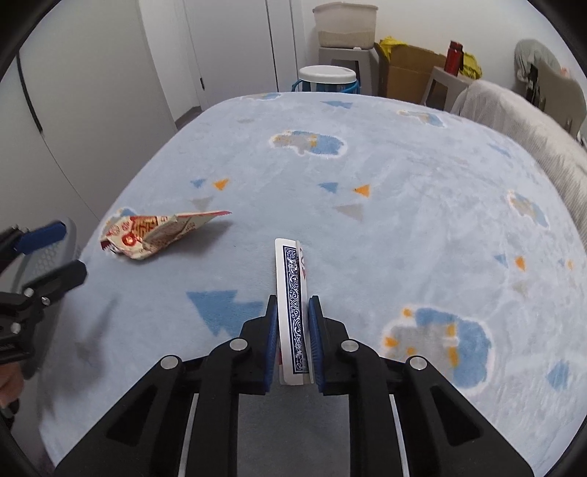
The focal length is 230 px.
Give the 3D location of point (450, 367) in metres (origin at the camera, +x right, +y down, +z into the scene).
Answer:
(0.095, 0.074, 0.097)

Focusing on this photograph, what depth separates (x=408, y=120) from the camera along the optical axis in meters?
0.27

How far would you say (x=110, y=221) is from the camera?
19.9 centimetres

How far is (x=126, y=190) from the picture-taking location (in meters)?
0.23

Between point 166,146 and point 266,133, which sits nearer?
point 266,133

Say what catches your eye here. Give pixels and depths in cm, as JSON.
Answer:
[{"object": "folded playing card box", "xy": [292, 294], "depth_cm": 12.4}]

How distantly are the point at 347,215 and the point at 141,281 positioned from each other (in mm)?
174

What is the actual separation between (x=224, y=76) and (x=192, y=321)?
1.89 m

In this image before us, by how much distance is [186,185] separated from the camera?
0.21 metres

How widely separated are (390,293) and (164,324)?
0.15 meters

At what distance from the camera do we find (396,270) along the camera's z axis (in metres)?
0.14

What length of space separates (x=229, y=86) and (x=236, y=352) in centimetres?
194.0

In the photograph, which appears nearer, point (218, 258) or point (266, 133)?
point (218, 258)

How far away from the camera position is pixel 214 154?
0.24 m

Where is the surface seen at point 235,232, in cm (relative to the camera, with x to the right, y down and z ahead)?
(-4.5, -1.0, 17.0)

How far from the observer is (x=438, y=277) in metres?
0.13

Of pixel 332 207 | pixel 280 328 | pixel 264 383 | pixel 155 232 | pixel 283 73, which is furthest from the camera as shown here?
pixel 283 73

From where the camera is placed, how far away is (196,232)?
0.17 meters
